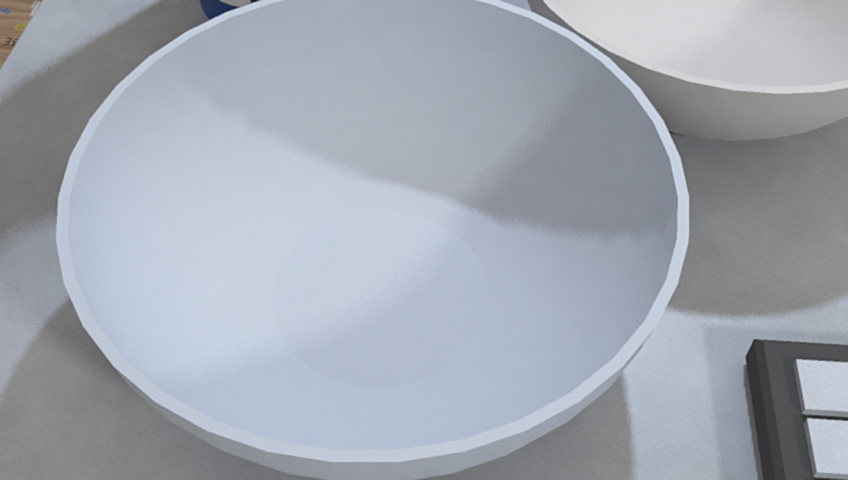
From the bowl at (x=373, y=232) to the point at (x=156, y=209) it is 7 cm.
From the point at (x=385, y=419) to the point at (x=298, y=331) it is 4 cm.
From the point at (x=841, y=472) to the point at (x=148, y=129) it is 22 cm.
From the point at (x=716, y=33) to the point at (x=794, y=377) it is 16 cm.
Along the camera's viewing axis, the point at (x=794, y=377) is 29 cm out.
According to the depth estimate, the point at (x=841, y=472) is 27 cm from the camera.
